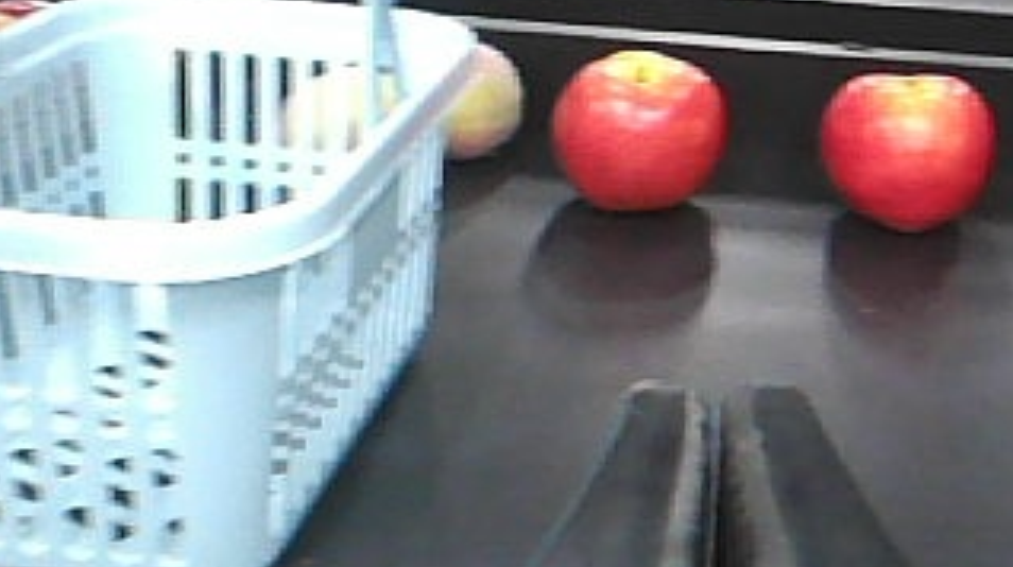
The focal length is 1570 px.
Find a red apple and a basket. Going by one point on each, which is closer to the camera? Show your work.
Red apple: pixel (906, 141), depth: about 87.2 cm
Basket: pixel (116, 246), depth: about 48.2 cm
Comparison: 48.2 < 87.2
Answer: basket
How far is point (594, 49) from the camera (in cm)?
100.7
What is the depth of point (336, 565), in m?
0.58
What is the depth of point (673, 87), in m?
0.89
